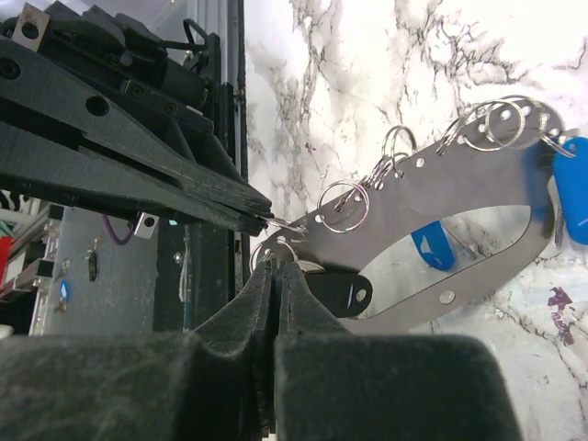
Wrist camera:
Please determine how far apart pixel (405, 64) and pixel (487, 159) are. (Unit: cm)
~13.5cm
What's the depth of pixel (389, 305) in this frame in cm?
~21.8cm
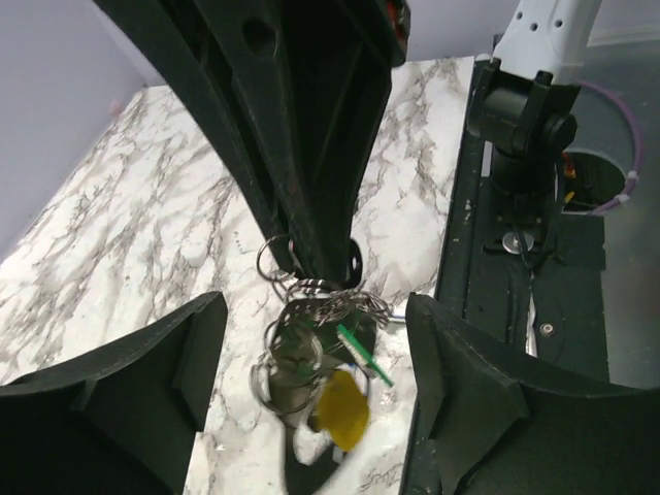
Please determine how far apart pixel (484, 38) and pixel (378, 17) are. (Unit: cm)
~61.9cm
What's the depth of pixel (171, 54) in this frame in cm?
~10.6cm
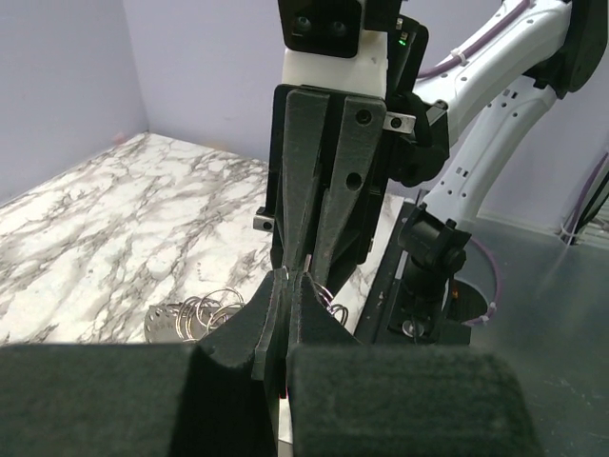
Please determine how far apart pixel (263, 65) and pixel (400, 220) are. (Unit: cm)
~44.7cm
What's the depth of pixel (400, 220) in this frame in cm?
~75.4cm
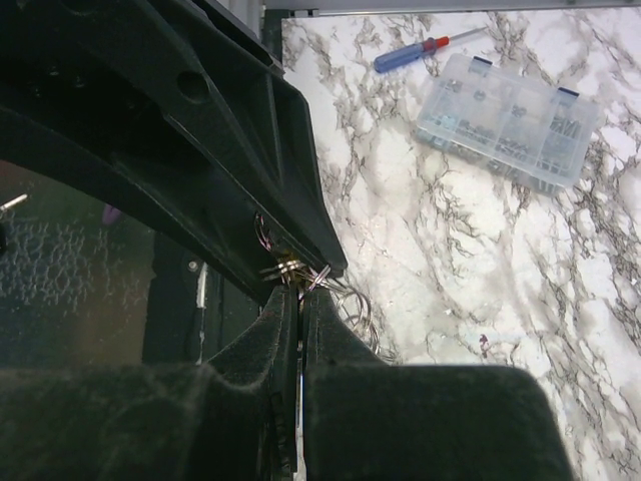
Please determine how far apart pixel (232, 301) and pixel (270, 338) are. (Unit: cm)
~36.1cm
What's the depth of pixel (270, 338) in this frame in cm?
~9.2cm
